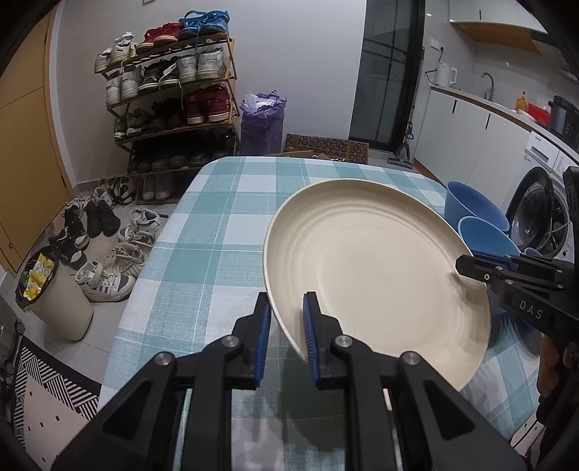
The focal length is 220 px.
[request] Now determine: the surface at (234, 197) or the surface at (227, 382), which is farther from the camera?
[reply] The surface at (234, 197) is further.
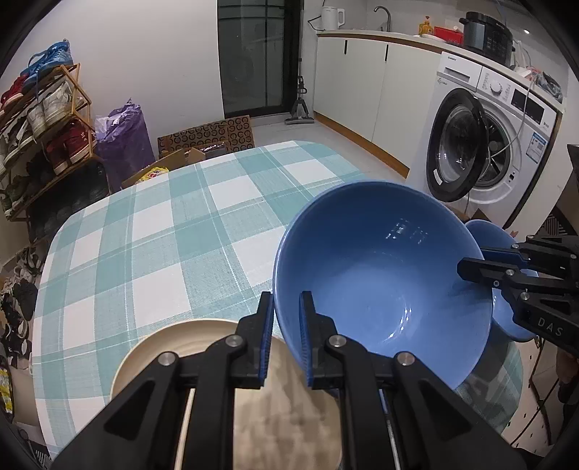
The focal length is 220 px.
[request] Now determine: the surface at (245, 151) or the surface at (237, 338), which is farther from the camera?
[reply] The surface at (245, 151) is further.
